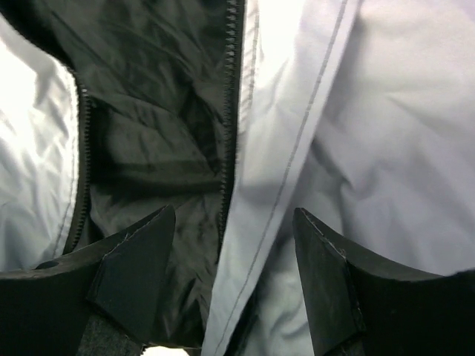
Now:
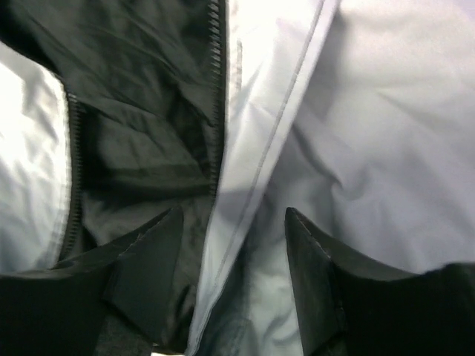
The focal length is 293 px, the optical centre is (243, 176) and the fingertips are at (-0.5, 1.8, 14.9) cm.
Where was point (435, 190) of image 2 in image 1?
[439, 190]
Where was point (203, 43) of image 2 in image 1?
[220, 45]
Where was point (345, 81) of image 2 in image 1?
[356, 84]
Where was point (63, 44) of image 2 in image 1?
[83, 39]
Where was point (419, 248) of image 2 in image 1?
[426, 248]
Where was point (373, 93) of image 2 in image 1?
[383, 97]
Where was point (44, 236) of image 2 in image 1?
[51, 228]
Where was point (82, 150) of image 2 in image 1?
[90, 144]
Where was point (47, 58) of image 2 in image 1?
[64, 52]
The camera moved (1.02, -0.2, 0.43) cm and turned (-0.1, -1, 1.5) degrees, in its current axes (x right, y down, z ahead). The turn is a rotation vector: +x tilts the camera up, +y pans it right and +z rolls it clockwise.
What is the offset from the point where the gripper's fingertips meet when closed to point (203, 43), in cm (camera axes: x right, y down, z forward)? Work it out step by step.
Match in image 1: (220, 45)
Lens distortion: small
With the camera's turn undone = (220, 45) rotated by (0.1, 1, -1.5) degrees = (222, 45)
Disparity in x = 222 − 203 = 19 px
Pixels from centre = 222 − 243 = -21 px
Depth = (focal length × move right − pixels from centre × move ahead) ÷ disparity = (293 × 1.02 − (-21) × 0.43) ÷ 19 = (298.86 − (-9.03)) ÷ 19 = 307.89 ÷ 19 = 16.2 cm
Right of the camera = (x − centre x) × depth ÷ focal length = (203 − 243) × 16.2 ÷ 293 = -2.2 cm
Down from the camera = (y − centre y) × depth ÷ focal length = (43 − 176) × 16.2 ÷ 293 = -7.4 cm
Offset = (right, down, depth) − fingertips = (-2.2, -7.4, 16.2) − (-0.5, 1.8, 14.9) = (-1.7, -9.2, 1.3) cm
Between the fingers? no
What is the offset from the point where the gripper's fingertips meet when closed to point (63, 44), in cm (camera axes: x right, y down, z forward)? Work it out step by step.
Match in image 1: (83, 39)
Lens distortion: small
With the camera's turn undone = (83, 39) rotated by (0.1, 1, -1.5) degrees = (86, 44)
Disparity in x = 86 − 63 = 23 px
Pixels from centre = 86 − 243 = -157 px
Depth = (focal length × move right − pixels from centre × move ahead) ÷ disparity = (293 × 1.02 − (-157) × 0.43) ÷ 23 = (298.86 − (-67.51)) ÷ 23 = 366.37 ÷ 23 = 15.9 cm
Right of the camera ≈ -9.9 cm
Down from the camera ≈ -7.3 cm
Offset = (right, down, depth) − fingertips = (-9.9, -7.3, 15.9) − (-0.5, 1.8, 14.9) = (-9.4, -9.1, 1.0) cm
Between the fingers? no
